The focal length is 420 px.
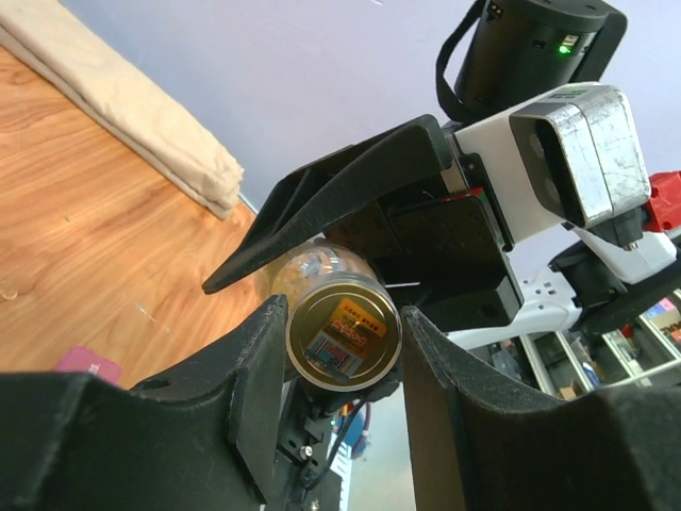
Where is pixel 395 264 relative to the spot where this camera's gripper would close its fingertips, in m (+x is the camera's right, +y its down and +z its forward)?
(0.026, -0.016, 0.071)

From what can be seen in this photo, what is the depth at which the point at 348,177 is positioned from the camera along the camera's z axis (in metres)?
0.173

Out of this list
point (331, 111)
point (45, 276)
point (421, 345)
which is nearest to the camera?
point (421, 345)

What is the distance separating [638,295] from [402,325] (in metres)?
0.397

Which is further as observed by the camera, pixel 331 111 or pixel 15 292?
pixel 331 111

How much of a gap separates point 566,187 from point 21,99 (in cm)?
49.9

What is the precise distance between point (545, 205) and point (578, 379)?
4.118 metres

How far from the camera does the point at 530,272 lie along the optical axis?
0.763 m

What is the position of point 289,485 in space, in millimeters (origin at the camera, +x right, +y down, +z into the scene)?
(-57, 227, 413)

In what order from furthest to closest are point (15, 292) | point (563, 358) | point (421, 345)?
point (563, 358) > point (15, 292) > point (421, 345)

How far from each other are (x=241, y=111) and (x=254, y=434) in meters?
0.665

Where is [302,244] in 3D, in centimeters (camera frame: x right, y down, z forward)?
(-2.0, -0.7, 19.2)

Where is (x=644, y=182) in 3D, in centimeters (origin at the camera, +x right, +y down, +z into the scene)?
(9.5, -2.5, 13.2)

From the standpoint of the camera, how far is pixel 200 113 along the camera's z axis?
68.4cm

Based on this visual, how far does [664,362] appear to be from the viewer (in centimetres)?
345.1

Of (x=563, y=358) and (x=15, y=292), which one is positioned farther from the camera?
(x=563, y=358)

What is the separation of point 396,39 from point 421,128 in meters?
0.535

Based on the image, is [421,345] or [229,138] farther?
[229,138]

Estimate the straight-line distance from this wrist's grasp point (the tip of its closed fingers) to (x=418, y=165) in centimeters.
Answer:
6.4

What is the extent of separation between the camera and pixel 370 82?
0.642 metres

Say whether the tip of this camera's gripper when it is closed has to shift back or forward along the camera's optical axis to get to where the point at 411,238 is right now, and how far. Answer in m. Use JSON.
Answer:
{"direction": "forward", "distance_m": 0.055}

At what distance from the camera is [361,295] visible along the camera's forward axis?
5.42 inches

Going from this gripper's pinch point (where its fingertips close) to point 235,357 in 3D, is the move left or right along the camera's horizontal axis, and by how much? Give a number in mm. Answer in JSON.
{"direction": "left", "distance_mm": 24}

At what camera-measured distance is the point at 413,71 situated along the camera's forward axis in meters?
0.629

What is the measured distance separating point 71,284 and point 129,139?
222mm

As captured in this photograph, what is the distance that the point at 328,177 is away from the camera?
0.204 meters

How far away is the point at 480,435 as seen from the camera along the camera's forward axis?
0.059m
